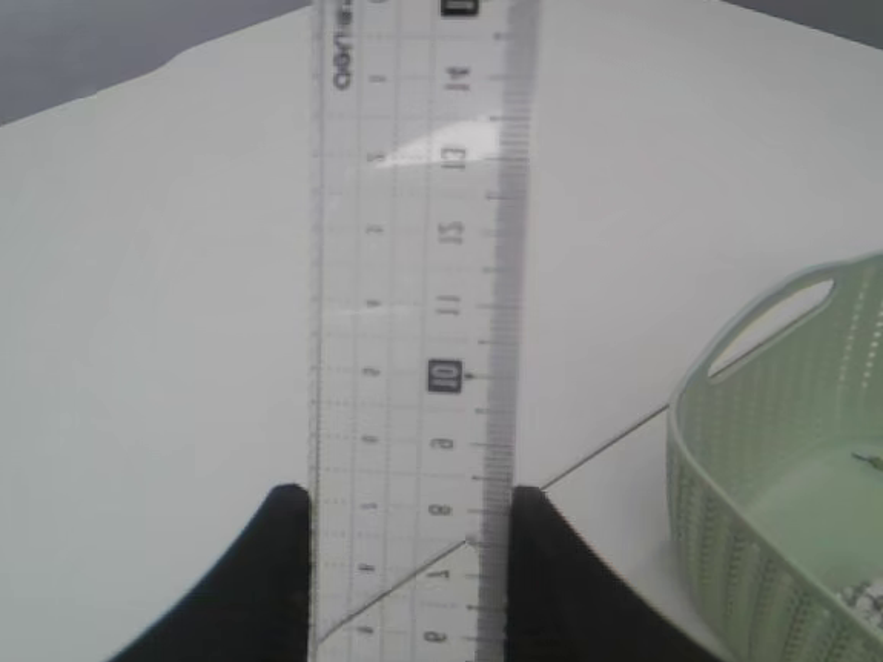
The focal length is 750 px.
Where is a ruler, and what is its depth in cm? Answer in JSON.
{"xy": [424, 88], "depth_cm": 10.7}
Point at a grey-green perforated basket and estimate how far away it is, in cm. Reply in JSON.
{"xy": [776, 506], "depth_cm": 31.2}
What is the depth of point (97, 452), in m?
0.381
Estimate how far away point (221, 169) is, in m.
0.576
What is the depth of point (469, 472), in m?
0.116
